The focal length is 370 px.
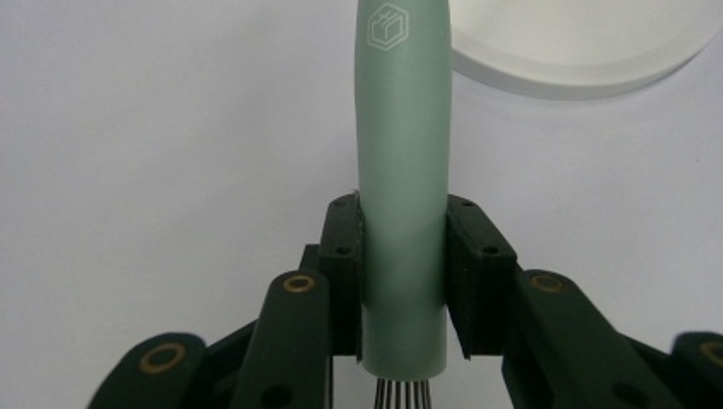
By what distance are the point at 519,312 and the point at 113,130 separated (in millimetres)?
182

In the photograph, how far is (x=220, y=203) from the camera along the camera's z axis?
0.528ft

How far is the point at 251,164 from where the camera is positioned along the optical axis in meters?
0.166

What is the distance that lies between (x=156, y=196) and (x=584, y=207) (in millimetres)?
190

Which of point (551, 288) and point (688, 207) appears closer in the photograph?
point (551, 288)

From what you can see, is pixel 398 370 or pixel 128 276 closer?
pixel 398 370

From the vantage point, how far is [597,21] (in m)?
0.179

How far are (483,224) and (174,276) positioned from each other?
0.420 ft

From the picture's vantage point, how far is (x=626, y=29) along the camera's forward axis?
0.586 feet

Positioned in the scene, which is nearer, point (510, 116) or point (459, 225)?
point (459, 225)

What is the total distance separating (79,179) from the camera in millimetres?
162

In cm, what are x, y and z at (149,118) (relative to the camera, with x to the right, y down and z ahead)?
(-9.7, -4.0, 17.0)

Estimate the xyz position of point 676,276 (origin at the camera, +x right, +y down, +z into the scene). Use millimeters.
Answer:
(137, 32, 159)

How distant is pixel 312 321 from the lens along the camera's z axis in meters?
0.061

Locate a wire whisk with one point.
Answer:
(403, 212)

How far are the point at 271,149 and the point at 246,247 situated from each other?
0.046m

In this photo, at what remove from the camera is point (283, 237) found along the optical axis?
0.158 meters

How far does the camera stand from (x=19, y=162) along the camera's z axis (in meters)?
0.163
